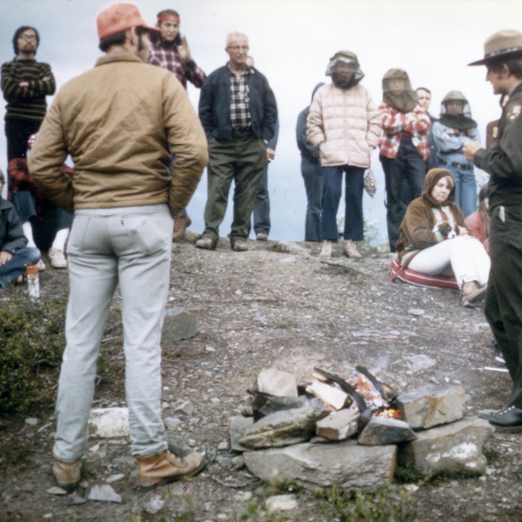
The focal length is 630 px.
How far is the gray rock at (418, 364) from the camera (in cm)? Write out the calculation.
Endpoints: (406, 365), (436, 360)
Actual size: about 24.5 cm
Size in pixels = sqrt((436 - 406)^2 + (365 - 360)^2) = 30 px
Distance from the camera = focal length * actual size / size in pixels = 630 * 24.5 / 30 = 514.5 cm
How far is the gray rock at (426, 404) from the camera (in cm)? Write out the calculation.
Endpoints: (400, 413), (465, 396)
Actual size: about 38.3 cm
Size in pixels = sqrt((465 - 400)^2 + (413 - 396)^2) = 67 px
Distance from the camera = focal length * actual size / size in pixels = 630 * 38.3 / 67 = 360.1 cm
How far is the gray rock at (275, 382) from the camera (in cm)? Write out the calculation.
Endpoints: (256, 382), (296, 382)
Actual size: about 24.6 cm
Size in pixels = 296 - 256 = 40 px
Distance from the camera = focal length * actual size / size in pixels = 630 * 24.6 / 40 = 387.4 cm
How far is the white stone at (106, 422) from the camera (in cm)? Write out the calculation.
Endpoints: (88, 422), (128, 422)
Actual size: about 25.8 cm
Size in pixels = 128 - 88 = 40 px
Distance from the camera = focal length * actual size / size in pixels = 630 * 25.8 / 40 = 406.4 cm
